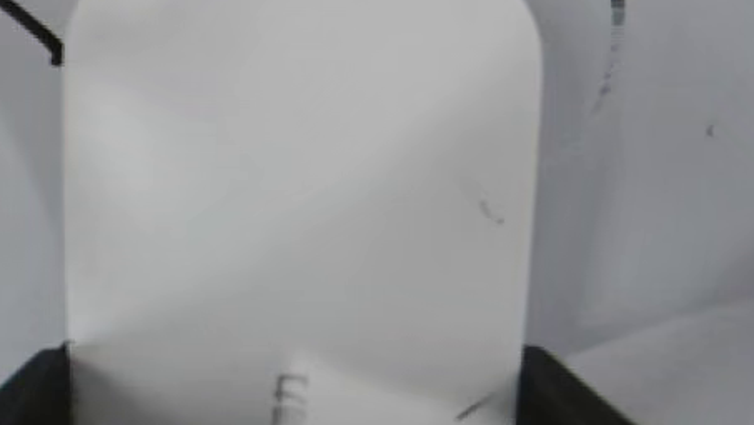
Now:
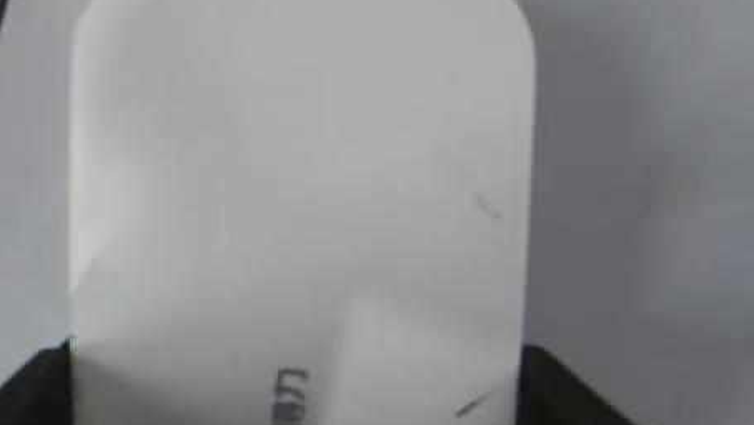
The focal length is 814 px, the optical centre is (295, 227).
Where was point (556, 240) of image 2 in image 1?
out of view
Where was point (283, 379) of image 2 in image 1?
moved
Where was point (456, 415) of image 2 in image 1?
moved
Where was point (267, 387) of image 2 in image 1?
moved
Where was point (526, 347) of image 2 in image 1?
on the gripper
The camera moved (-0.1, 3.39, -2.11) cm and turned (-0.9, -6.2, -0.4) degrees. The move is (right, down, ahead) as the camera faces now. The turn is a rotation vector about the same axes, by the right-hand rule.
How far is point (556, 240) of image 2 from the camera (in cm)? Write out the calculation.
In image 1: out of view, so can't triangulate
Depth: about 16.1 cm
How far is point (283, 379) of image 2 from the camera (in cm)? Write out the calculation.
In image 1: it moved, so can't triangulate
Depth: about 10.7 cm
